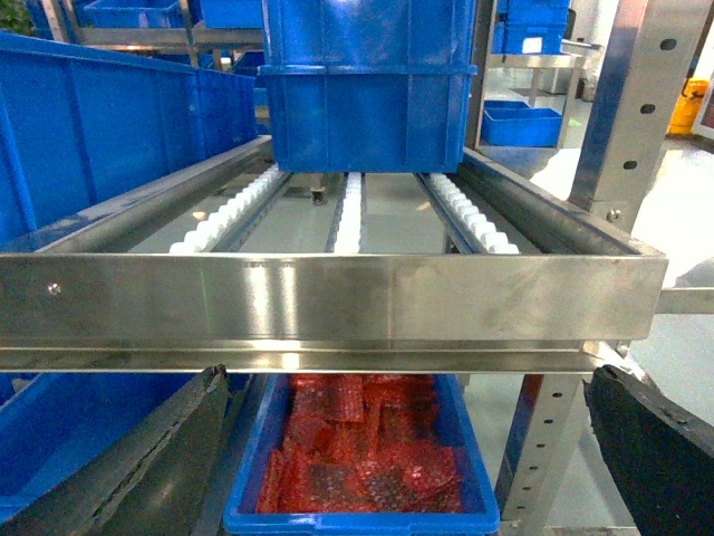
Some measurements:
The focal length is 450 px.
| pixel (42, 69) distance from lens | 397 mm. |
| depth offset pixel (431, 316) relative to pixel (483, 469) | -307 mm. |
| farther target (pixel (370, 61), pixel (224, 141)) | Pixel (224, 141). |
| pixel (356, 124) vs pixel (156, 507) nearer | Pixel (156, 507). |
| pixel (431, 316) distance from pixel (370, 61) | 530 mm. |
